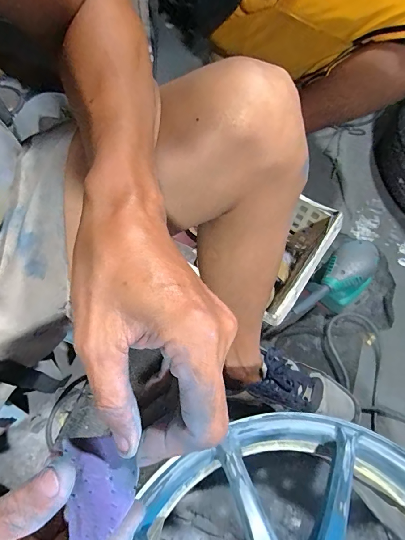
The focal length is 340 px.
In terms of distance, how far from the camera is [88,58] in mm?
246

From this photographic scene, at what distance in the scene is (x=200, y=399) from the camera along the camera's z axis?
0.502 ft

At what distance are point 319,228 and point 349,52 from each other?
0.283 metres

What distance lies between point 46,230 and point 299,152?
0.785 feet

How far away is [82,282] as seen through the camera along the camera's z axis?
171mm

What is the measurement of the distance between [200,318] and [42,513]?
118 millimetres

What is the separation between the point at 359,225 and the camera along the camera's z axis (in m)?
0.778

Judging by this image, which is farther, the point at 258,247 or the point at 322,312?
the point at 322,312

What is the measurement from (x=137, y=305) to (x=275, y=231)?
226mm

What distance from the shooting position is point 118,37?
9.93 inches

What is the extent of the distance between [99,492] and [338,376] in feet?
1.741

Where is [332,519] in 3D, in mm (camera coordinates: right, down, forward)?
(135, 258, 358)

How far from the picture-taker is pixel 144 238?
175 millimetres

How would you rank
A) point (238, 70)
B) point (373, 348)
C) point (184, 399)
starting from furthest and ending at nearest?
point (373, 348) → point (238, 70) → point (184, 399)

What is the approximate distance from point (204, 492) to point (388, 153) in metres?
0.775

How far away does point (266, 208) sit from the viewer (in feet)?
1.053

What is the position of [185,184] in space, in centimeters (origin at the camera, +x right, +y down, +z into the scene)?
(-1.4, -7.0, 28.2)

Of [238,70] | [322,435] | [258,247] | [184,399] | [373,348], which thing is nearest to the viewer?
[184,399]

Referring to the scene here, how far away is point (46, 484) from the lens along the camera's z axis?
0.165 m

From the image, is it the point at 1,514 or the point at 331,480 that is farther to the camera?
the point at 331,480

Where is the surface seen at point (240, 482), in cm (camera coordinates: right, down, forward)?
(4.0, 22.3, 36.3)

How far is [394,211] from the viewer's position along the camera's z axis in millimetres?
778
